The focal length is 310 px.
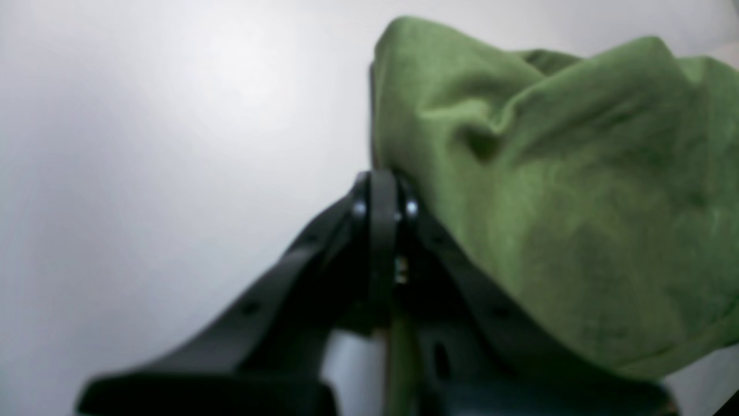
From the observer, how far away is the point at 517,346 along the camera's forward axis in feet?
0.18

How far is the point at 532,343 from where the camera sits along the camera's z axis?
56 mm

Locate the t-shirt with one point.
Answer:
(577, 203)

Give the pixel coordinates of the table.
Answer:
(145,145)
